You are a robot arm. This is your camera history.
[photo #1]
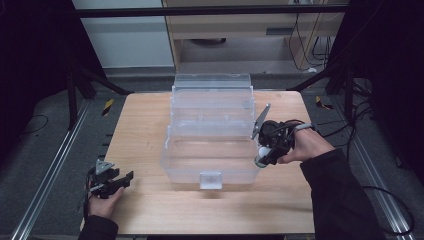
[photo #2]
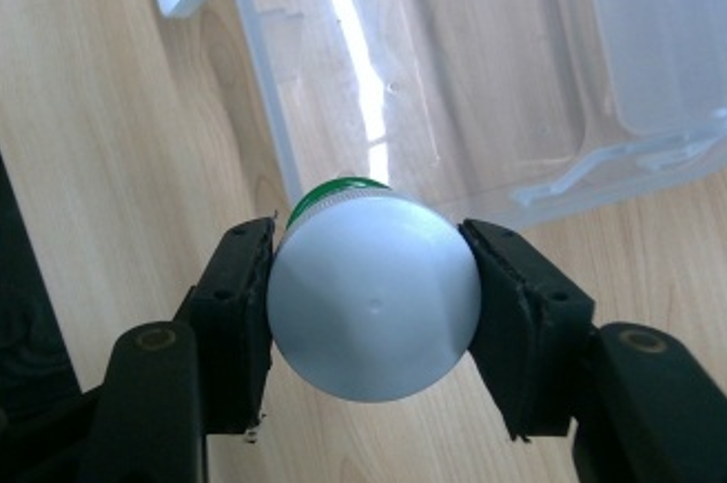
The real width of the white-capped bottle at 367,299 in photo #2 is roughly 4.0 centimeters.
